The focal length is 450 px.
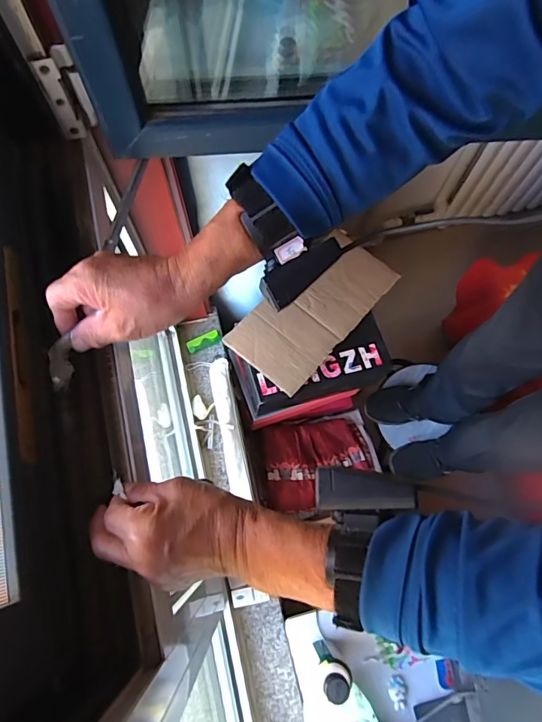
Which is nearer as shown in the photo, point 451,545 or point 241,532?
point 451,545

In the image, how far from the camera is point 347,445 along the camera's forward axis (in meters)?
1.160

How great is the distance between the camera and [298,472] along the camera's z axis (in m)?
1.076

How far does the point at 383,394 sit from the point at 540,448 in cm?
56.9

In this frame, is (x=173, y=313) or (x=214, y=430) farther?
(x=214, y=430)

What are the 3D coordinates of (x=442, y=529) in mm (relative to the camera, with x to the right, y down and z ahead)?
(107, 108, 280)

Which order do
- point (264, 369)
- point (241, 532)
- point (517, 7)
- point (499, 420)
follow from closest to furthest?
point (517, 7)
point (241, 532)
point (499, 420)
point (264, 369)

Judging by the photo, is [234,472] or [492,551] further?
[234,472]

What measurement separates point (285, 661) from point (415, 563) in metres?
0.743

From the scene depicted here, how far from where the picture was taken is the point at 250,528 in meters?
0.323

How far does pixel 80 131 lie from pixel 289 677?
970mm

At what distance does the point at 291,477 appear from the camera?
3.505 ft

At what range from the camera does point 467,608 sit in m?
0.243

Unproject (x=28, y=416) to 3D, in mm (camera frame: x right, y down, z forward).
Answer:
(-201, 48, 357)

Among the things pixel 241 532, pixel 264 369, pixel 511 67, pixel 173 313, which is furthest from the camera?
pixel 264 369

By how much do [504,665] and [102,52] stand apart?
1.670 feet

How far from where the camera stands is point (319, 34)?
1.075 m

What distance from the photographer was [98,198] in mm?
577

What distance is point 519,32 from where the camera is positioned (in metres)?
0.250

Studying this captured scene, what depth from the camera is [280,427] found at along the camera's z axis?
1140 millimetres

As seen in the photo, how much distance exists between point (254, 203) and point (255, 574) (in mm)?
274

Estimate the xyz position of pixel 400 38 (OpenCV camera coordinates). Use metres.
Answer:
(0.078, -0.196, 0.296)

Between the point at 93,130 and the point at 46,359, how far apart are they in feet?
0.944
